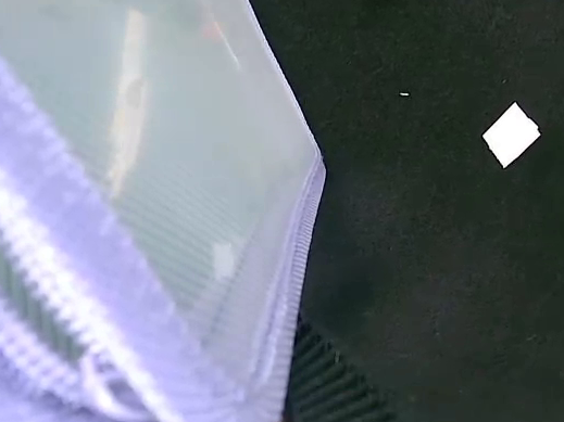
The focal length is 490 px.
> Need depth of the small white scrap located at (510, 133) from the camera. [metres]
Approx. 0.251 metres
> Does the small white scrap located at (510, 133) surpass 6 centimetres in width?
No
